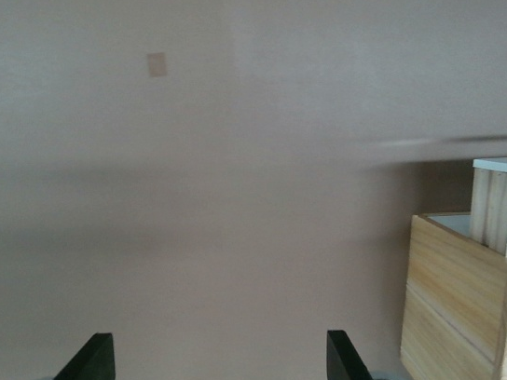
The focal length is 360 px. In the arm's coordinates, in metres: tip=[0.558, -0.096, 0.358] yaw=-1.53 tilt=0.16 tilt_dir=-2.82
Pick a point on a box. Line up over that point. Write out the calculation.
Box: at (471, 330)
Spot straight below the gripper: (225, 182)
Error right in the image ≈ 0.283 m
Error up in the image ≈ -0.155 m
Image right, in the arm's axes = (cos(yaw), sin(yaw)) = (cos(-1.53), sin(-1.53)) = (0.041, -0.999)
Image up, in the arm's axes = (-sin(yaw), cos(yaw)) = (0.999, 0.041)
Move = error right × image right + error up × image up = 0.283 × (0.041, -0.999) + (-0.155) × (0.999, 0.041) = (-0.143, -0.289) m
Target = tip + move = (0.558, -0.096) + (-0.143, -0.289) = (0.415, -0.385) m
Distance to move = √((-0.143)² + (-0.289)²) = 0.322 m
Lined up before the move (within 0.02 m)? 0.322 ≥ 0.02, so no
